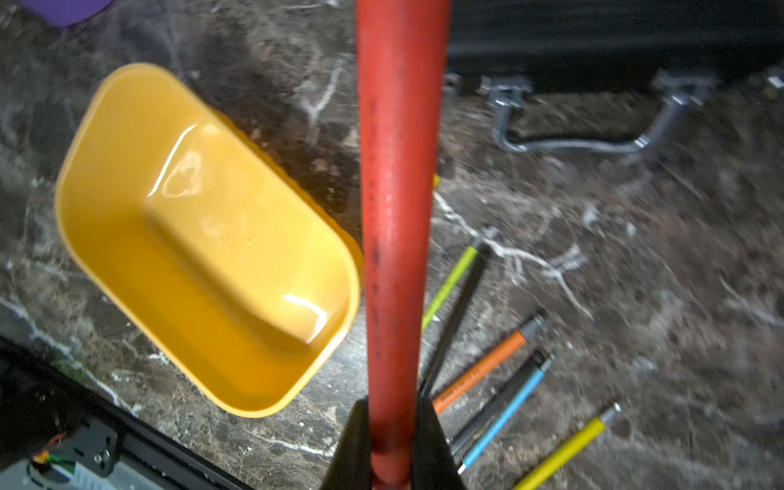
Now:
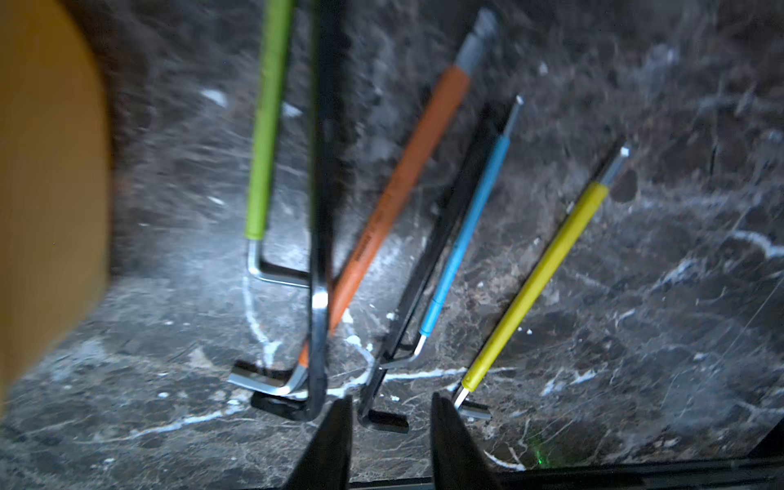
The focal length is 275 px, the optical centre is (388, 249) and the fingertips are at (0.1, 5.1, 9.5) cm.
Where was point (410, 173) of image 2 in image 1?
[485, 368]
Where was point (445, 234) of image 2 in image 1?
[496, 407]
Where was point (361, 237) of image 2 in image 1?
[448, 389]
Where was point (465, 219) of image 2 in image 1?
[509, 403]
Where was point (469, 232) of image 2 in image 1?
[510, 412]
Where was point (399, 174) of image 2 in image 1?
[478, 367]
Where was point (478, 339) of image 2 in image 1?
[500, 488]
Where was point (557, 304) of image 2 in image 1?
[564, 489]
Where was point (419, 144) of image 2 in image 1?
[493, 357]
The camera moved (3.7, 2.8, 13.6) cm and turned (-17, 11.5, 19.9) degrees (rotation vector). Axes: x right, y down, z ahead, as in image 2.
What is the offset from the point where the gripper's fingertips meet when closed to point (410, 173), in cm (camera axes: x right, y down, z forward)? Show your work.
Same point in image 1: (485, 368)
Lens distortion: small, but non-square pixels can throw off triangulation
Depth by eye ≈ 12.0 cm
Right of the camera ≈ 1.0 cm
Down from the camera ≈ -3.1 cm
Offset = (right, down, depth) - fingertips = (1.0, -3.1, 12.0) - (0.1, 5.1, 9.5) = (0.9, -8.2, 2.5) cm
Between the fingers? no
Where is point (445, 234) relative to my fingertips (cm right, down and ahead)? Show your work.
Same point in image 1: (496, 407)
Lens distortion: small, but non-square pixels can throw off triangulation
Depth by eye ≈ 13.8 cm
Right of the camera = (x - centre x) · depth / focal length = (445 - 388) · 13.8 / 275 = 2.9 cm
Down from the camera = (y - centre y) · depth / focal length = (234 - 249) · 13.8 / 275 = -0.8 cm
Offset = (right, down, depth) - fingertips = (2.9, -0.8, 13.8) - (0.1, 5.1, 9.5) = (2.8, -5.9, 4.3) cm
Between the fingers? no
